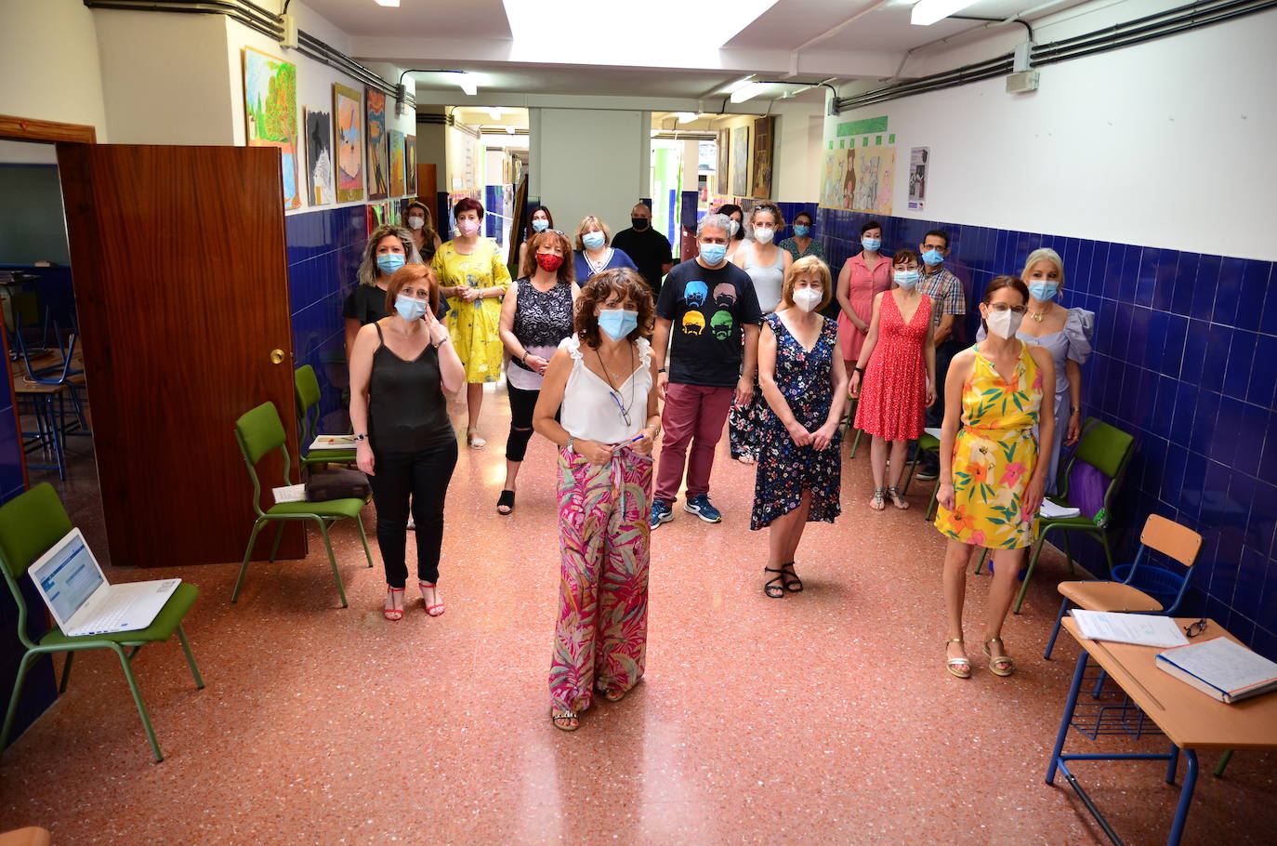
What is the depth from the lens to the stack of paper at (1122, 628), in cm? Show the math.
Opposite edges: (1075, 624), (1183, 633)
True span parallel to the image plane ≈ 35.4 cm
Span in pixels = √((1183 - 1075)² + (633 - 624)²) = 108 px
Focal length ≈ 920 px
Distance from the camera = focal length · true span / span in pixels = 920 · 35.4 / 108 = 301.6 cm
